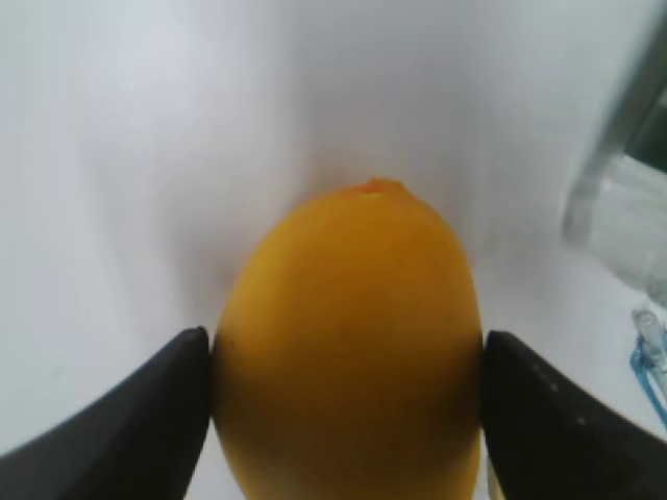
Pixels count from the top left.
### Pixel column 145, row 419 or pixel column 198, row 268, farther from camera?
pixel column 198, row 268

